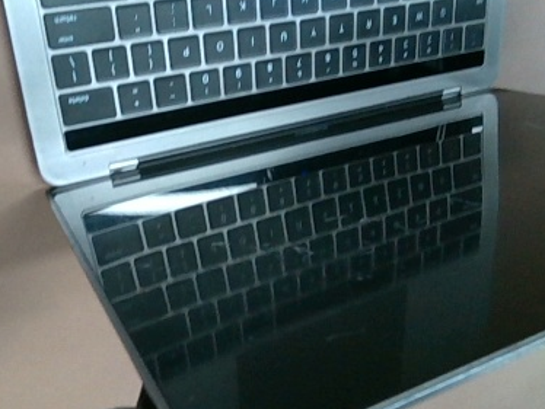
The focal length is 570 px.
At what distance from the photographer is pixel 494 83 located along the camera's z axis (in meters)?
0.40

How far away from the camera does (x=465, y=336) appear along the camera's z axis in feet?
0.47

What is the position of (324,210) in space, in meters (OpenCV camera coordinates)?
(0.019, 0.002, 0.220)

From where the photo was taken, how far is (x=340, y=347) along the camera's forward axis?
0.14 metres

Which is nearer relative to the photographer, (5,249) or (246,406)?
(246,406)

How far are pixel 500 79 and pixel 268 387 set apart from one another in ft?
1.13

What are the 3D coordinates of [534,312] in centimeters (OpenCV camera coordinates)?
(6.5, 2.7, 14.9)

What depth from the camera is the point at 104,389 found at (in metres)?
0.33

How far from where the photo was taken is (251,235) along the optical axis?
20.5cm

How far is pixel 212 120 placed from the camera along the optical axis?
0.30 m

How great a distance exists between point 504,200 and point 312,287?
92 millimetres

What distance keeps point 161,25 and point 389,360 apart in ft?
0.65

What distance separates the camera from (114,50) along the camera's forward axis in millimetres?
259

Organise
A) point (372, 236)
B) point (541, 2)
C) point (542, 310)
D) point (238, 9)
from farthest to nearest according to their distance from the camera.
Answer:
point (541, 2), point (238, 9), point (372, 236), point (542, 310)

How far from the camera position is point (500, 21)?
1.238 ft

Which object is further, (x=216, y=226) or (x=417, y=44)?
(x=417, y=44)

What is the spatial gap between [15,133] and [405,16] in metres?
0.23

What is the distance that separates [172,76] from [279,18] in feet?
0.22

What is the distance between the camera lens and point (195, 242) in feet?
0.66

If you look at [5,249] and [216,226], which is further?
[5,249]

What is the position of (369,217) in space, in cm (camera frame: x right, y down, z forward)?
(3.5, 0.4, 21.1)

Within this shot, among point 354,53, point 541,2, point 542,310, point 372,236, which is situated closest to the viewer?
point 542,310

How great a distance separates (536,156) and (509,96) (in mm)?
130
